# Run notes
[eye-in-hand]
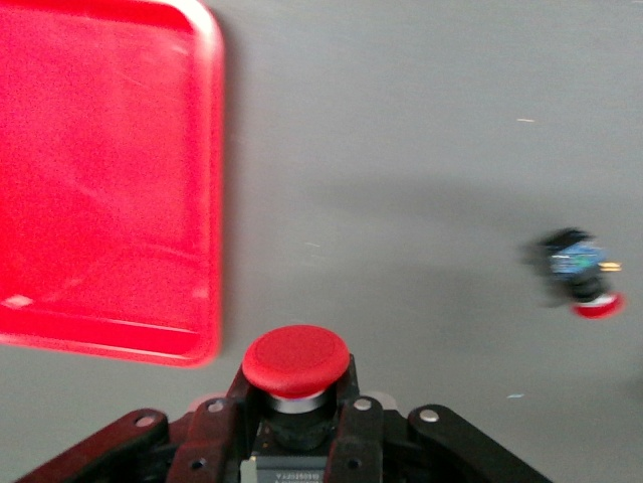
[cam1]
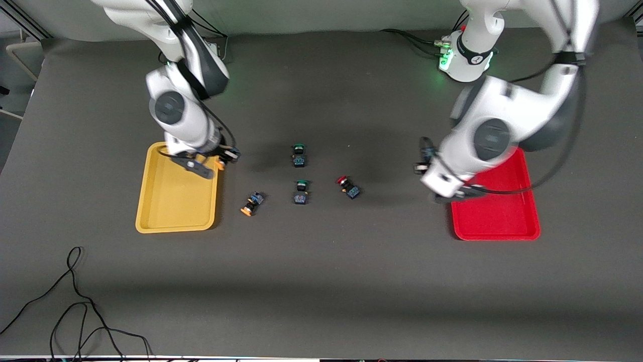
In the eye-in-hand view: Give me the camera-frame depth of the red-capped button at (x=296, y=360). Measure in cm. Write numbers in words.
thirteen centimetres
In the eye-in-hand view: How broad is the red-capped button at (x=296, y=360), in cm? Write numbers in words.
four centimetres
